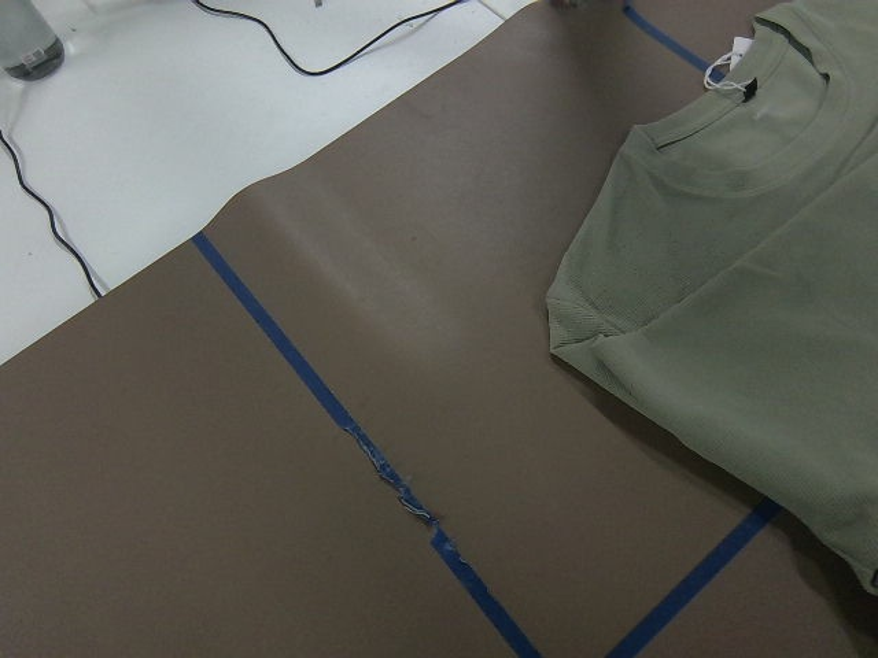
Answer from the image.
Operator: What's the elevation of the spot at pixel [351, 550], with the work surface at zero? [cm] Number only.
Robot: 0
